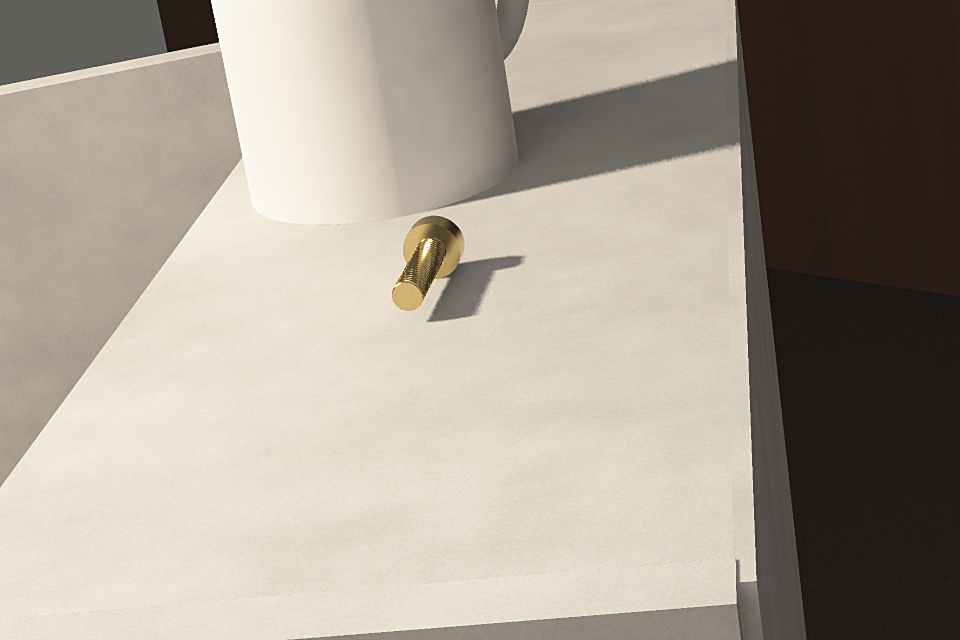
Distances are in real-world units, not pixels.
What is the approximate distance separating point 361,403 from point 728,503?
105 mm

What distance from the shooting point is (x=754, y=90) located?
179.59 inches

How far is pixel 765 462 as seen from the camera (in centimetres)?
50.6

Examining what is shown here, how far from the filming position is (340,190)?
58.2 centimetres

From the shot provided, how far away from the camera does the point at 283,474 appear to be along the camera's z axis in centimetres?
42.8

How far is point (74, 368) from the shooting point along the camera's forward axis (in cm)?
86.5

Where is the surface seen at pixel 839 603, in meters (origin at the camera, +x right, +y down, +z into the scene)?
(0.574, 0.453, 3.251)

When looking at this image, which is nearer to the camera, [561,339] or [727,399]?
[727,399]

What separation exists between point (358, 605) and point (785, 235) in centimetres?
435.1

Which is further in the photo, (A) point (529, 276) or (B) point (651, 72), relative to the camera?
(B) point (651, 72)

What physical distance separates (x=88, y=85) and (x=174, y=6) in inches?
204.16

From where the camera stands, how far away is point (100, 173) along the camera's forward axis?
0.841m

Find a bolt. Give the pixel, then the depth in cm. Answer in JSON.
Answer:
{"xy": [427, 259], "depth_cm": 51.1}

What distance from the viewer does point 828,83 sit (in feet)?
14.489

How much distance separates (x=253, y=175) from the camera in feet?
1.976

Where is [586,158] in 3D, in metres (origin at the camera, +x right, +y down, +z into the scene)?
(0.032, -0.048, 0.610)

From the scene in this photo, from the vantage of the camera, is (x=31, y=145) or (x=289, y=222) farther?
(x=31, y=145)
